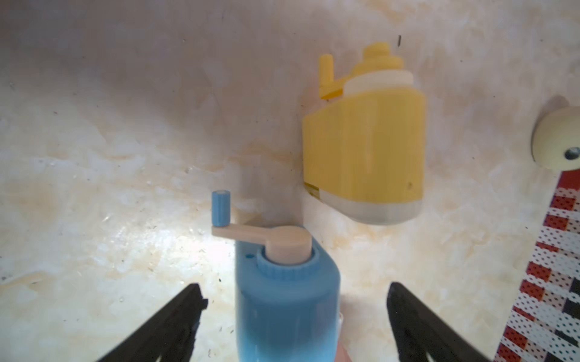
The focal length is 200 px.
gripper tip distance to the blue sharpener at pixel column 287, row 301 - 0.7 cm
